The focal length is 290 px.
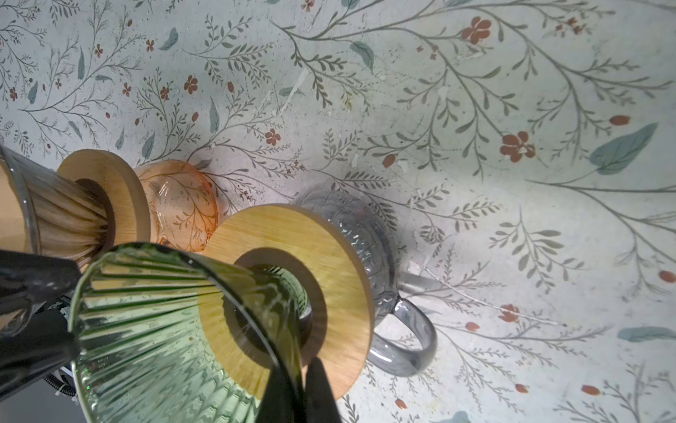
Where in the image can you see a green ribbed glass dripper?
(169, 336)

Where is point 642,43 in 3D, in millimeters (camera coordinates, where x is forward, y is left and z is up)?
(184, -165, 87)

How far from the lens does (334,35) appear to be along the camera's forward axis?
228mm

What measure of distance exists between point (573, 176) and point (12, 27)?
0.65 meters

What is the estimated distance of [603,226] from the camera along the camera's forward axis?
19.8 centimetres

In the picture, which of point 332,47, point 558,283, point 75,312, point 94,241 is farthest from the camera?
point 332,47

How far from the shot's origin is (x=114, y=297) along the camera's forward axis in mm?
99

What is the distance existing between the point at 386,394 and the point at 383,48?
0.837 ft

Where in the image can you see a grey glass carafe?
(370, 242)

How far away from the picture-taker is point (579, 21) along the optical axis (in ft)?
0.62

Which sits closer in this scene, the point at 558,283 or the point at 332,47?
the point at 558,283

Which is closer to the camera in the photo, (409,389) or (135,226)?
(135,226)

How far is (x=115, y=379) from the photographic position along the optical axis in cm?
10.7

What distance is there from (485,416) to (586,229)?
0.14 m

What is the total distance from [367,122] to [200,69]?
0.563 ft

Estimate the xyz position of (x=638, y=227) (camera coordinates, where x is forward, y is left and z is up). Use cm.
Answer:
(19.4, -17.1, -0.9)

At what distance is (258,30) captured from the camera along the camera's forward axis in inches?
9.62

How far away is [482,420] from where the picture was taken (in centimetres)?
23.0

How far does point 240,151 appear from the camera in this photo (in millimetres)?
263
